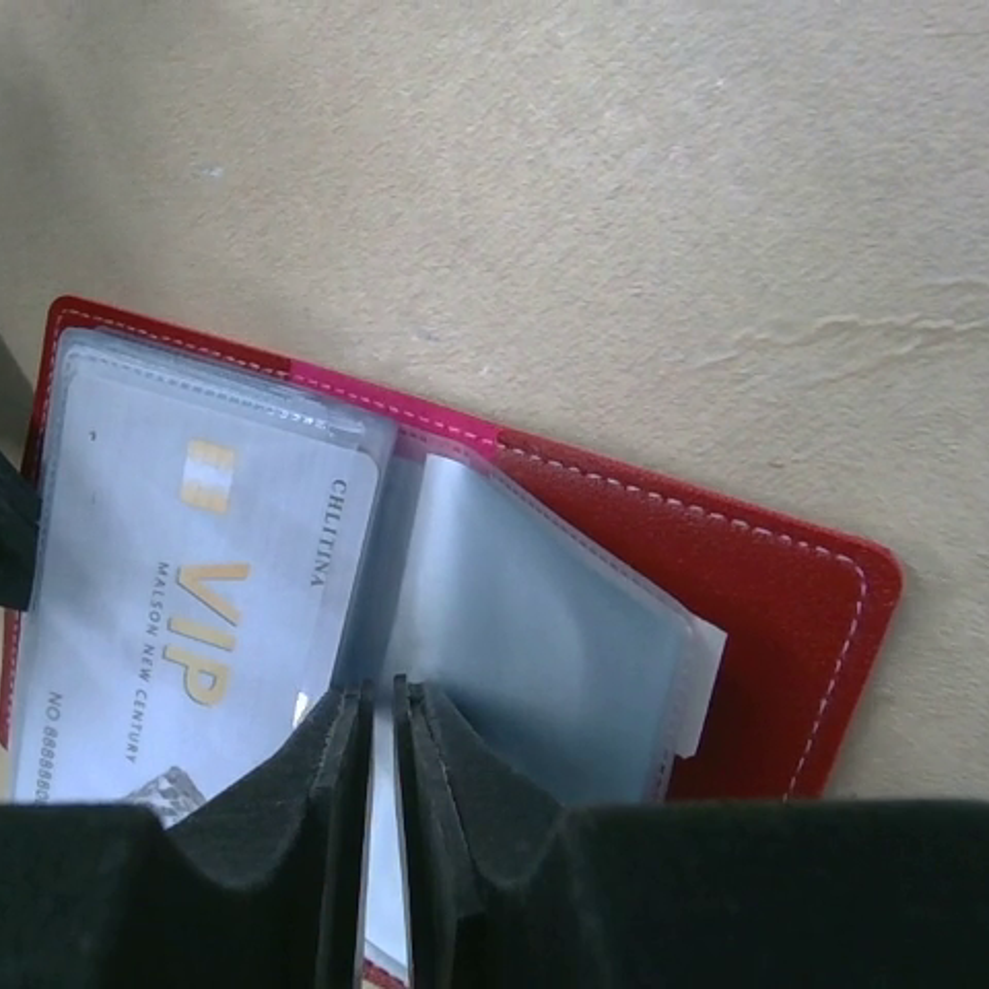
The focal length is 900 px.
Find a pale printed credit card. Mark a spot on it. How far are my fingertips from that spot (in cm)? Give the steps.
Where the fingertips would meet: at (380, 725), depth ≈ 14.6 cm
Pale printed credit card: at (207, 503), depth ≈ 14.7 cm
Forward = object depth − fingertip depth = 14.7 − 14.6 = 0.1 cm
Right of the fingertips ≈ -2.9 cm
Down from the fingertips ≈ -3.6 cm
Distance = √(forward² + right² + down²) = √(0.1² + (-2.9)² + (-3.6)²) = 4.6 cm
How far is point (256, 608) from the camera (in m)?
0.147
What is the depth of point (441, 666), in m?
0.141
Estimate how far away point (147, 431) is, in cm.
15.0
